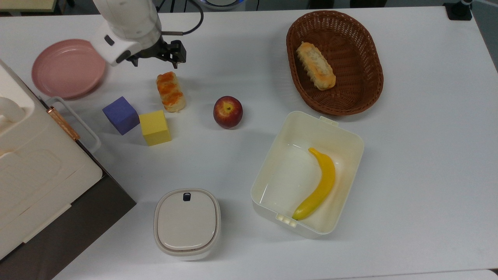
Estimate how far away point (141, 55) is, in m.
0.692
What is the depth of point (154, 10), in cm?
60.6
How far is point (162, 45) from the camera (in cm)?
71.0
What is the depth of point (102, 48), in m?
0.623
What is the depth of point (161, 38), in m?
0.697
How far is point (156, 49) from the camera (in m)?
0.694
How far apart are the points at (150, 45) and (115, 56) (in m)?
0.068
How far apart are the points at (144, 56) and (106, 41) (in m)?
0.091
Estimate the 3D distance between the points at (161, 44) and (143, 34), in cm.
9.8
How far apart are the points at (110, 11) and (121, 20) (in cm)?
2.6
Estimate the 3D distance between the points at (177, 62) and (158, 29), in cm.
16.0
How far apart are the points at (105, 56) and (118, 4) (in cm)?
14.2
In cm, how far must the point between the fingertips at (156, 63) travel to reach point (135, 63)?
4.8
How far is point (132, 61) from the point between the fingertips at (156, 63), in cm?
5.6
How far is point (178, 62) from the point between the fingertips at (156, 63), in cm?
6.3
